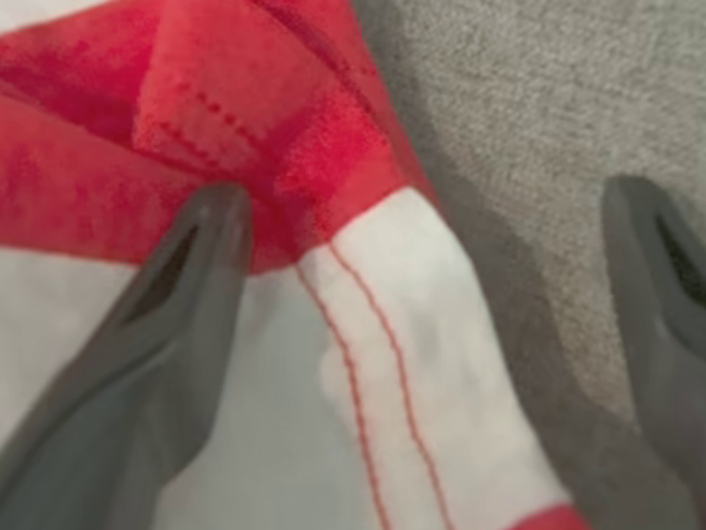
Pixel (x=196, y=42) lies at roughly 11cm from the camera.
Pixel (x=489, y=114) lies at roughly 11cm from the camera.
The real-world distance between pixel (x=196, y=42) and pixel (x=548, y=148) is approximately 5cm.
Straight-line distance, pixel (x=489, y=114) to pixel (x=694, y=38): 3cm.
From where the picture was taken, pixel (x=694, y=38) is about 10cm away.
The camera sees pixel (x=548, y=148) at a depth of 11cm.
